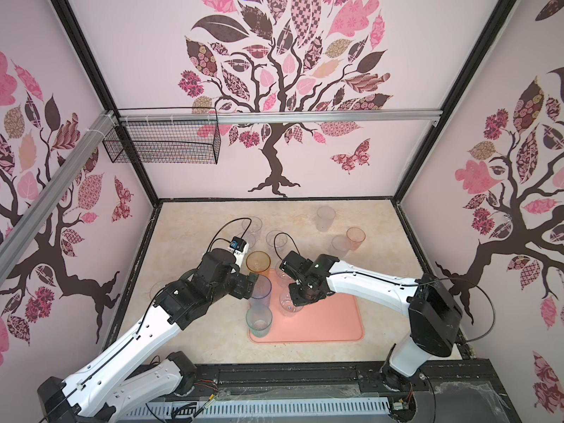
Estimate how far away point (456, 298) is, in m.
0.915
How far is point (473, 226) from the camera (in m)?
0.836
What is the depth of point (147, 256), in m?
1.034
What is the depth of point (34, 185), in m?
0.624
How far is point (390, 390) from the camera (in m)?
0.732
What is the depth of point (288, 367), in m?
0.787
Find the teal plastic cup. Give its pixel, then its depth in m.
(258, 319), 0.857 m
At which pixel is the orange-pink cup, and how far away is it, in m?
(353, 234), 1.015 m
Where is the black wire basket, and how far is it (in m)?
(140, 136), 0.962 m
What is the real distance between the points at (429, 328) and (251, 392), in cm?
54.1
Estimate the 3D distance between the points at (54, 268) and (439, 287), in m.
0.908
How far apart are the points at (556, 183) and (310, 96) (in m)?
0.705
